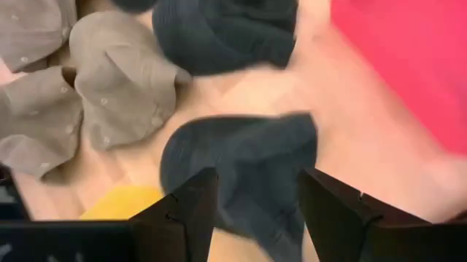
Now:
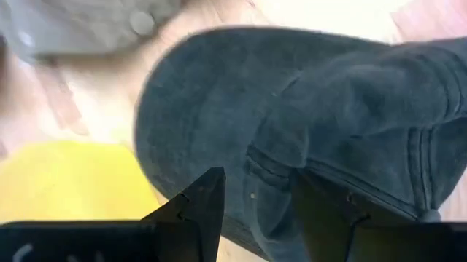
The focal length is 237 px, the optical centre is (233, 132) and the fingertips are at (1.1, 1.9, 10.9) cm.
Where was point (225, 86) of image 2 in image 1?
[200, 148]
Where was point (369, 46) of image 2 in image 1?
[259, 121]
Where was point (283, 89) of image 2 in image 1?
[224, 144]
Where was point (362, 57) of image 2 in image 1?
[255, 126]
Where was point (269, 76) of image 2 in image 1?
[219, 140]
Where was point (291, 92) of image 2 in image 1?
[226, 147]
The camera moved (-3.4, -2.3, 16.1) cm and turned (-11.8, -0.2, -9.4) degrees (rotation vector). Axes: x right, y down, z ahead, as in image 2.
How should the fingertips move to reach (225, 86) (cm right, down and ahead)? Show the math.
In image 1: (200, 148)
Lens distortion: small, but there's too little parallax to triangulate reliably
Estimated depth ≈ 14.2 cm
Right of the camera = (x - centre x) · depth / focal length = (225 - 233) · 14.2 / 237 = -0.5 cm
Down from the camera = (y - centre y) · depth / focal length = (86 - 132) · 14.2 / 237 = -2.8 cm
From the fingertips = (right, down, depth) - fingertips = (-0.5, -2.8, 14.2) - (1.1, 1.9, 10.9) = (-1.6, -4.7, 3.3) cm
Would closing now pinch that exact spot? no
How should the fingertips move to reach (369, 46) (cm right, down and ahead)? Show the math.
In image 1: (259, 121)
Lens distortion: small
Without the rotation = (259, 121) rotated by (11.8, 0.2, 9.4) degrees = (266, 76)
Parallax in x = 266 - 369 = -103 px
Pixels from centre = 266 - 233 = 33 px
Depth = (focal length · move right - pixels from centre · move ahead) / parallax = (237 · (-3.4) - 33 · 16.1) / (-103) = (-805.8 - 531.3) / (-103) = -1337.1 / (-103) = 13.0 cm
Right of the camera ≈ 7.6 cm
Down from the camera ≈ -4.8 cm
From the fingertips = (right, down, depth) - fingertips = (7.6, -4.8, 13.0) - (1.1, 1.9, 10.9) = (6.5, -6.7, 2.1) cm
Would closing now pinch that exact spot? no
